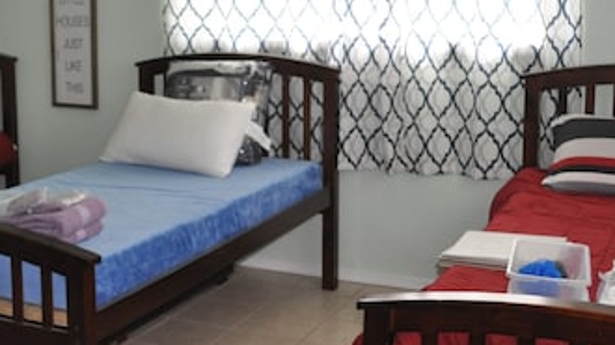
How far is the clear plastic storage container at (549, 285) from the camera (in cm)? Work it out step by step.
Endpoints: (506, 270), (591, 270)
Actual size ≈ 21.9 cm
Size in the image = 591 - 506 = 85 px
Focal length ≈ 920 px
Depth = focal length × actual size / size in the image = 920 × 21.9 / 85 = 237.0 cm
